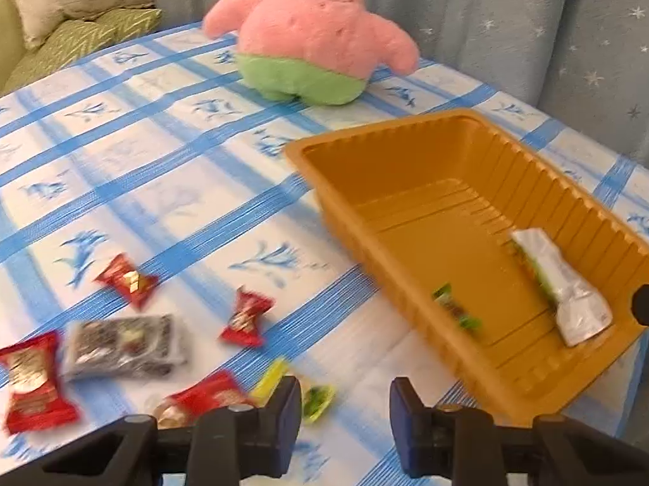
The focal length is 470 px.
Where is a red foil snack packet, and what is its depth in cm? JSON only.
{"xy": [38, 407], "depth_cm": 23.6}
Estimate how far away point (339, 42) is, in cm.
47.1
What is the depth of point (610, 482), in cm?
6.3
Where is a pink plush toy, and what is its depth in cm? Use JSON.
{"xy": [309, 39], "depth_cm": 45.9}
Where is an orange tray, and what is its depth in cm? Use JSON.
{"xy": [425, 196], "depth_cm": 44.4}
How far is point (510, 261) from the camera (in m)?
0.395
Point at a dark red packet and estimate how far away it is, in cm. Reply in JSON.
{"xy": [242, 327], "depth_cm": 30.9}
